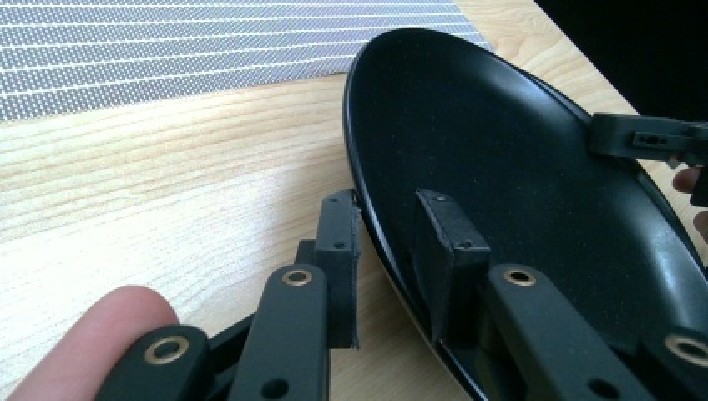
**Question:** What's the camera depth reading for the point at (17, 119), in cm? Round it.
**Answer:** Approximately 14 centimetres.

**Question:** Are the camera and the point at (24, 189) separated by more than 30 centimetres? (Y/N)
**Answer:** N.

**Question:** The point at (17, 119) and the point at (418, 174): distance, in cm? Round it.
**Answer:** Approximately 17 centimetres.

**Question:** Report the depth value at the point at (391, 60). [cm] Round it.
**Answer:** Approximately 18 centimetres.

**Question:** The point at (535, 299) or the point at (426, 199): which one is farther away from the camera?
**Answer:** The point at (426, 199).

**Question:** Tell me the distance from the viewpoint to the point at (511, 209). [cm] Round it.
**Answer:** Approximately 20 centimetres.

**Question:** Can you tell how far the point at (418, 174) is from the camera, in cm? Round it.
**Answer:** Approximately 17 centimetres.

